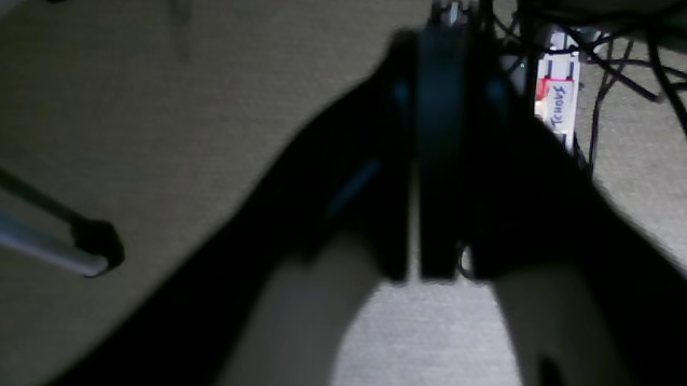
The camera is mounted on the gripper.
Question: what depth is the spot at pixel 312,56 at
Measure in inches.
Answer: Around 33.7 inches.

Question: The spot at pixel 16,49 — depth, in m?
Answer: Around 0.911 meters.

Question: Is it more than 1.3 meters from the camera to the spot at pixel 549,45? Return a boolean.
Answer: False

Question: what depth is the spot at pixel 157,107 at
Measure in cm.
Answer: Around 90.9 centimeters.

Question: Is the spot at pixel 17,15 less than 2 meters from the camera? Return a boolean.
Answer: True

